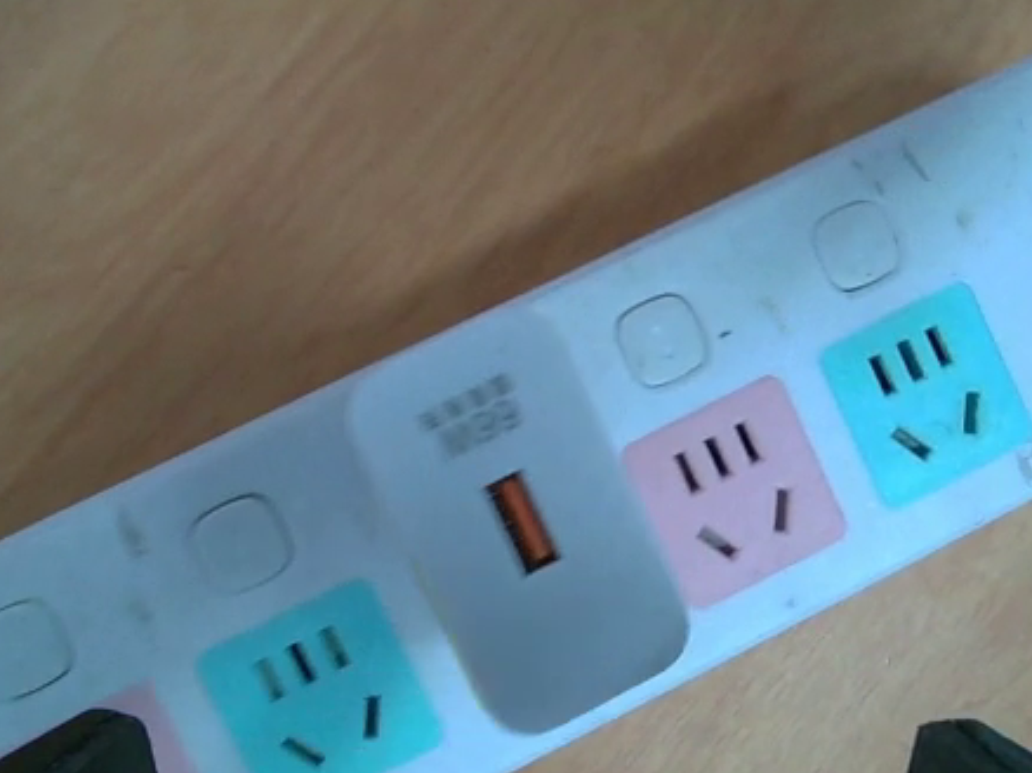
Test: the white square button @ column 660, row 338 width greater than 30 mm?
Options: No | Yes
No
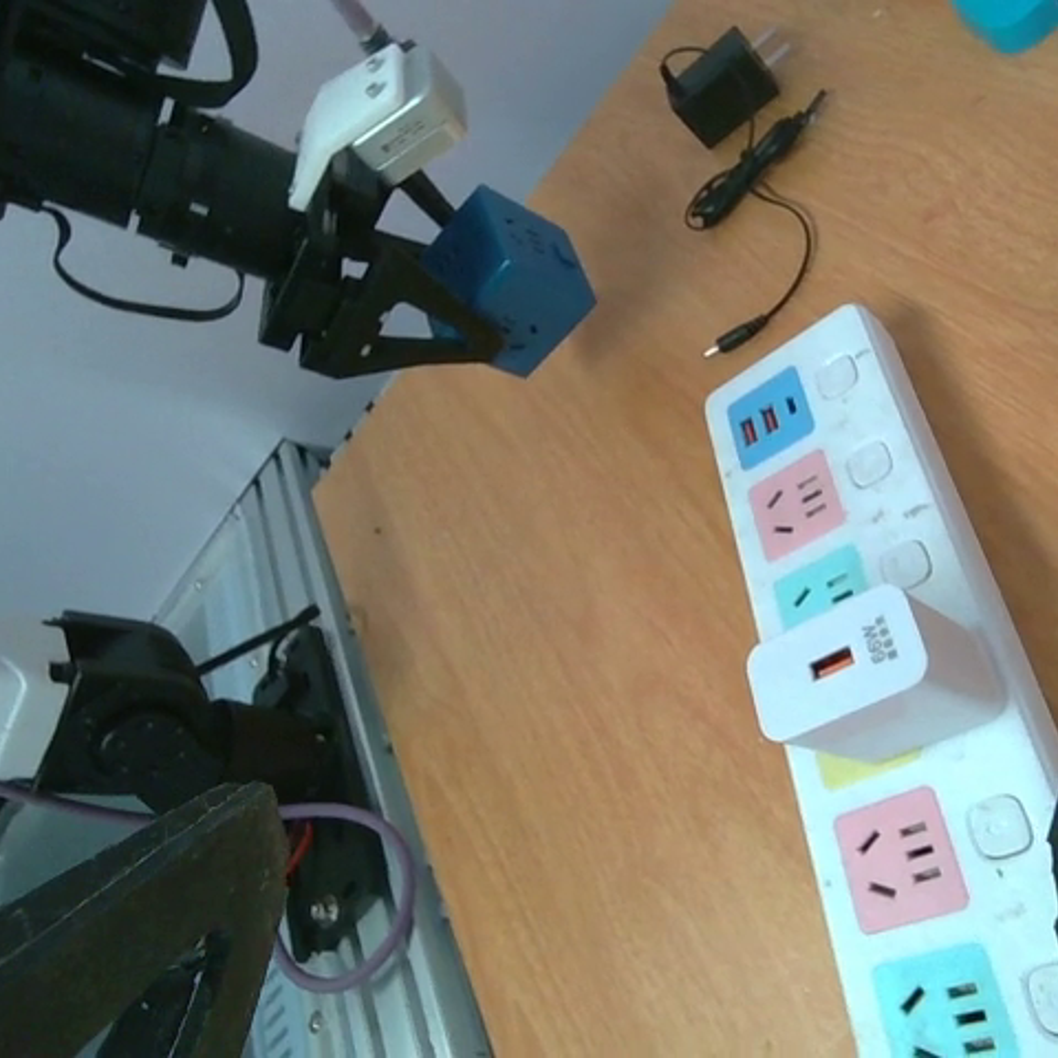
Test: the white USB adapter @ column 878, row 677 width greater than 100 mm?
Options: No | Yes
No
